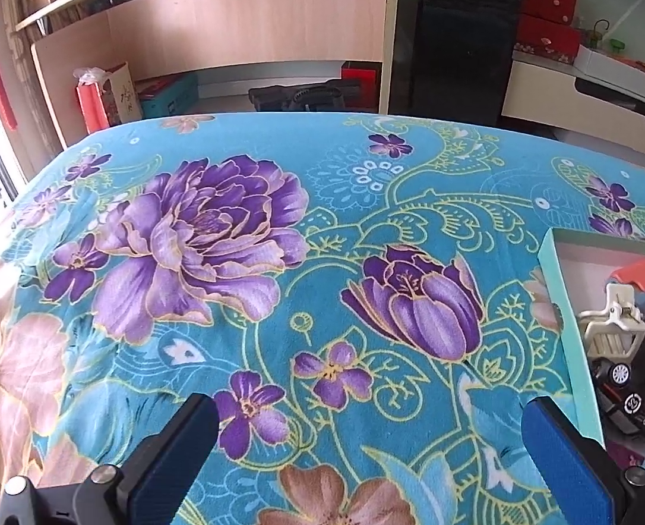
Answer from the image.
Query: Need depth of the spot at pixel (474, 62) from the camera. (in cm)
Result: ~101.3 cm
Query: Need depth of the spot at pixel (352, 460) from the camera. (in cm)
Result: ~15.9 cm
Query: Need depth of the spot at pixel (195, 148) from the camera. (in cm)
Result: ~37.4 cm
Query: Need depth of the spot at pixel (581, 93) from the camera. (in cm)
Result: ~98.5 cm
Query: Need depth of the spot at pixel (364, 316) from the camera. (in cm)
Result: ~22.0 cm
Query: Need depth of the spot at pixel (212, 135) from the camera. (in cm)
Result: ~39.4 cm
